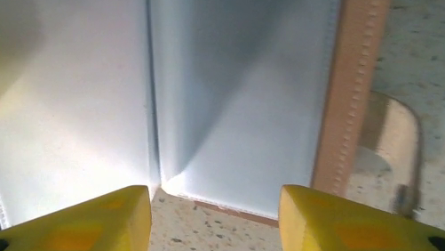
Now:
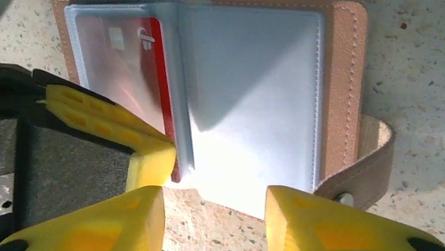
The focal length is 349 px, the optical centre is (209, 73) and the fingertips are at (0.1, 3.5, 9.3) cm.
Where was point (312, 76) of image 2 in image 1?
[322, 50]
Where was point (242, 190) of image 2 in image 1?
[229, 182]
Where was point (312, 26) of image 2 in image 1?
out of view
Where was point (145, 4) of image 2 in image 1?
out of view
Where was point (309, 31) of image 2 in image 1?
out of view
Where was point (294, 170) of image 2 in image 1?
[291, 157]
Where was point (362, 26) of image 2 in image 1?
out of view
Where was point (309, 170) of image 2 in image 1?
[308, 156]
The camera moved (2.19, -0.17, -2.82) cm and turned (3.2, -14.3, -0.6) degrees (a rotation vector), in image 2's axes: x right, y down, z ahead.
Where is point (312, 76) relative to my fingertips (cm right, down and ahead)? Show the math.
In image 1: (322, 50)
Lens distortion: small
With the camera's turn undone = (322, 50) rotated by (-3.2, 14.3, 0.6) degrees = (429, 70)
Shift in x = 429 − 312 = 117 px
Pixels from centre = 429 − 209 = 220 px
Depth = (focal length × move right − pixels from centre × move ahead) ÷ shift = (349 × 2.19 − 220 × (-2.82)) ÷ 117 = (764.31 − (-620.4)) ÷ 117 = 1384.71 ÷ 117 = 11.8 cm
Right of the camera = (x − centre x) × depth ÷ focal length = (312 − 209) × 11.8 ÷ 349 = 3.5 cm
Down from the camera = (y − centre y) × depth ÷ focal length = (76 − 73) × 11.8 ÷ 349 = 0.1 cm
Offset = (right, down, depth) − fingertips = (3.5, 0.1, 11.8) − (0.1, 3.5, 9.3) = (3.4, -3.4, 2.5) cm
Would closing now pinch that exact spot? no
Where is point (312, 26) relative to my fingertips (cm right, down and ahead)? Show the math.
In image 1: out of view, so can't triangulate
Depth by eye ≈ 11.8 cm
Right of the camera = (x − centre x) × depth ÷ focal length = (312 − 209) × 11.8 ÷ 349 = 3.5 cm
Down from the camera = (y − centre y) × depth ÷ focal length = (26 − 73) × 11.8 ÷ 349 = -1.6 cm
Offset = (right, down, depth) − fingertips = (3.5, -1.6, 11.8) − (0.1, 3.5, 9.3) = (3.4, -5.1, 2.5) cm
Would closing now pinch that exact spot? no
